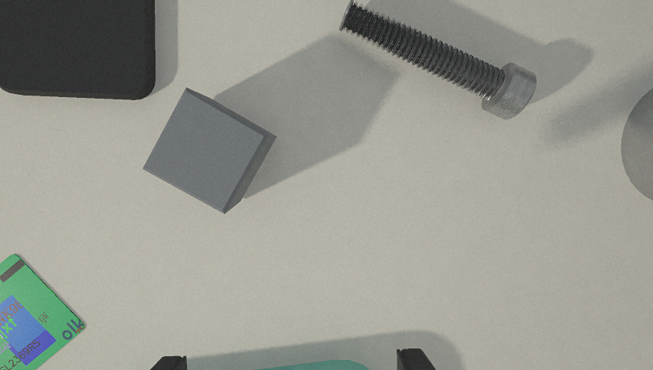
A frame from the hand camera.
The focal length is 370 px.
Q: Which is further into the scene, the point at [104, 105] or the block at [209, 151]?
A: point at [104, 105]
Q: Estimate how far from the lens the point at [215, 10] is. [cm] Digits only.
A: 18.7
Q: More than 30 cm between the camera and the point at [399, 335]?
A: No.
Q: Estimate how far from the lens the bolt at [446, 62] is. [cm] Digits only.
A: 17.6
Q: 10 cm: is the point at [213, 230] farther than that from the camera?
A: Yes.
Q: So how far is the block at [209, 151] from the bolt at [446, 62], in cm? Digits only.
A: 11.5
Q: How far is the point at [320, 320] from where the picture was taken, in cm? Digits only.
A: 20.6
